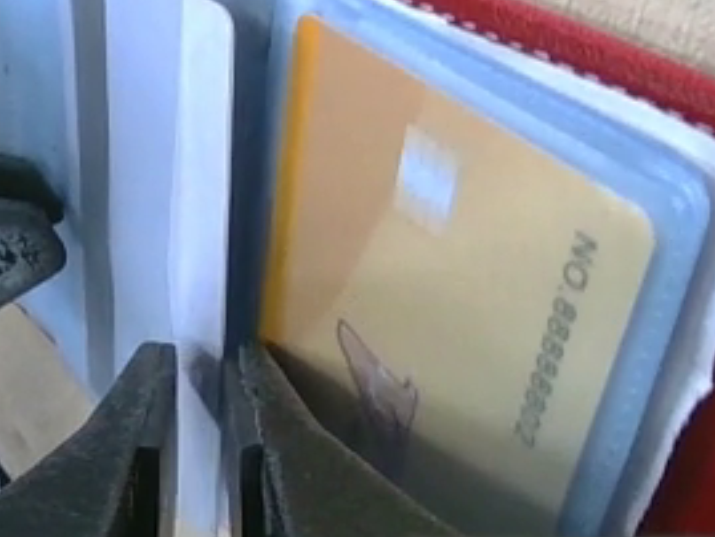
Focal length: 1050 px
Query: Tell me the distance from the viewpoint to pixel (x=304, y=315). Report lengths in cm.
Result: Estimated at 13.6 centimetres.
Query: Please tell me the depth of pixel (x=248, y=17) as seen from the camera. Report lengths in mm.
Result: Somewhere near 129 millimetres.
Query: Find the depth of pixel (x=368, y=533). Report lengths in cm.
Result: Maybe 8.2 centimetres.
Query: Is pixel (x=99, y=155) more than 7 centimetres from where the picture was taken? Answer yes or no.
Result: yes
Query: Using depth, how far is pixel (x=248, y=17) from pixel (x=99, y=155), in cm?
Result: It comes to 4.5 centimetres.
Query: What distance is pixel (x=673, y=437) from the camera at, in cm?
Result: It's 9.8 centimetres away.
